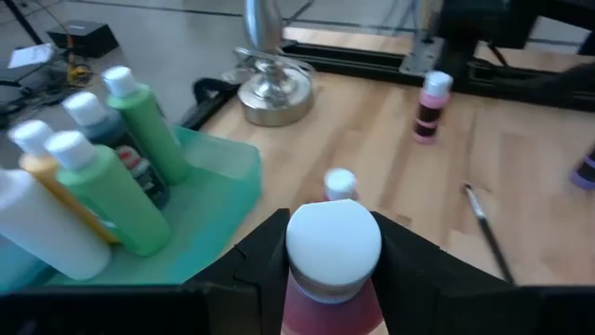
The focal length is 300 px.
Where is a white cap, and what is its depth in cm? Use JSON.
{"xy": [69, 145], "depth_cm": 25.2}
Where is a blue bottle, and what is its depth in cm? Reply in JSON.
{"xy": [102, 125], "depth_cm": 31.3}
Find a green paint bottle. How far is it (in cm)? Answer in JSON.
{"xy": [131, 99], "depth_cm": 34.3}
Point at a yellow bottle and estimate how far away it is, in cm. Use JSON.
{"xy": [30, 134], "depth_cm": 26.9}
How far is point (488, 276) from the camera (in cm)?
6.2
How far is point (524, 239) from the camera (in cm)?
33.5
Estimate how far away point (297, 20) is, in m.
2.983
